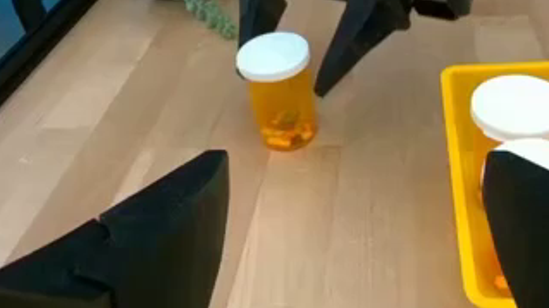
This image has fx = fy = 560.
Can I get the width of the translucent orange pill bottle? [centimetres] About 3.8 centimeters.
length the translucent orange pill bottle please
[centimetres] Maybe 7.7 centimeters.
